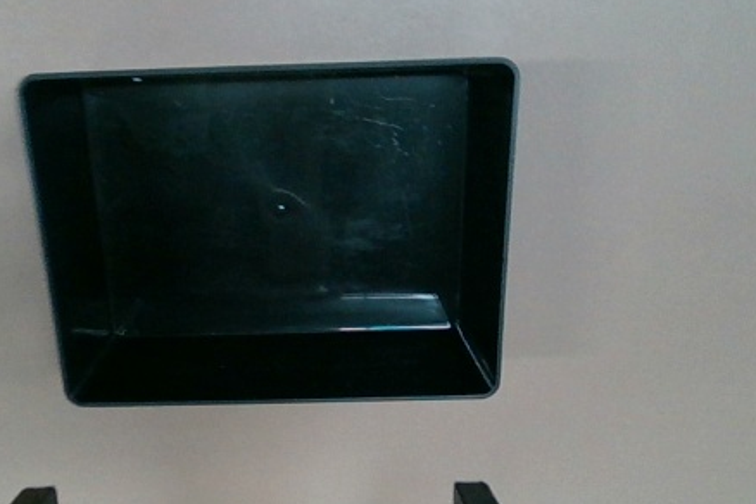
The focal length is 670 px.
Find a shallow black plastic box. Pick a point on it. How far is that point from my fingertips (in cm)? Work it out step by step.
Where the fingertips would meet: pixel (257, 494), depth ≈ 16.4 cm
Shallow black plastic box: pixel (268, 232), depth ≈ 56.4 cm
Forward = object depth - fingertip depth = 56.4 - 16.4 = 40.0 cm
Right of the fingertips ≈ -1.7 cm
Down from the fingertips ≈ -7.6 cm
Straight-line distance = √(forward² + right² + down²) = √(40.0² + (-1.7)² + (-7.6)²) = 40.8 cm
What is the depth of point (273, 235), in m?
0.565
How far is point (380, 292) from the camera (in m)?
0.578
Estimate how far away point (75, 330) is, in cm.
50.5
